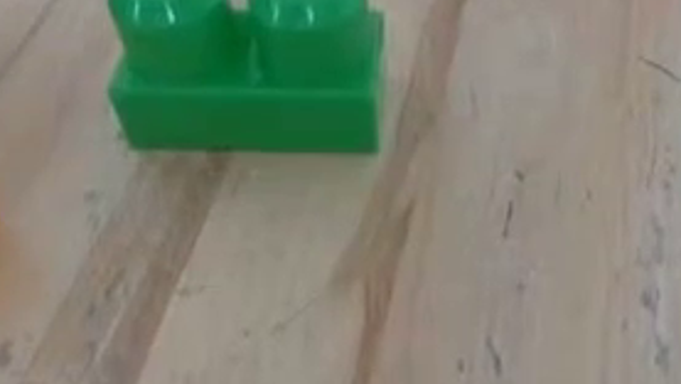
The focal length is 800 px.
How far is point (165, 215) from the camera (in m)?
0.189
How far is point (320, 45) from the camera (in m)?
0.176
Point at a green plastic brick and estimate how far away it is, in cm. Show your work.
Pixel: (259, 77)
Opposite edges: (126, 51), (379, 51)
Span in pixels = 379 − 126 = 253 px
Actual span ≈ 5.7 cm
Depth = focal length × actual span ÷ span in pixels = 800 × 5.7 ÷ 253 = 18.0 cm
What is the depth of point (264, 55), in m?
0.180
